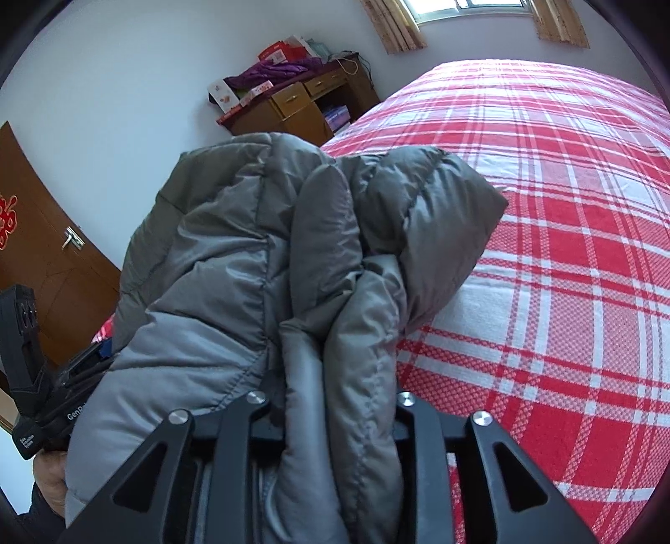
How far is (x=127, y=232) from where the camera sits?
1.215m

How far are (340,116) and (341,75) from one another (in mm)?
358

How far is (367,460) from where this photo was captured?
62 millimetres

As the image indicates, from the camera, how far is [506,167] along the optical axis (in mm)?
193

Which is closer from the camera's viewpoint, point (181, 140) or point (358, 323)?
point (358, 323)

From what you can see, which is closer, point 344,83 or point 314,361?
point 314,361

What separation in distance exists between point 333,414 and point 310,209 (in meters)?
0.087

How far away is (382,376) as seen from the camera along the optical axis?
0.080 metres

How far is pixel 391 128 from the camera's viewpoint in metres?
0.357

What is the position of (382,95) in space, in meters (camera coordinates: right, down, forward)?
(0.485, -1.652, 1.741)

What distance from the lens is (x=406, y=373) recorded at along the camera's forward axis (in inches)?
5.30

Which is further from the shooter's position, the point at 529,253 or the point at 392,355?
the point at 529,253

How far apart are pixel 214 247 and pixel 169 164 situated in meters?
1.681

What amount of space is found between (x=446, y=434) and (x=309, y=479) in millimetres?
44

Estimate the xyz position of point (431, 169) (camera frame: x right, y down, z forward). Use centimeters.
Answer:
(5.3, -5.9, 11.3)

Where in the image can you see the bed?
(565, 251)

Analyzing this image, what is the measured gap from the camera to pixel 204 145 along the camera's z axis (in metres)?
1.432

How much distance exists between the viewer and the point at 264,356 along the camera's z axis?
0.388 feet
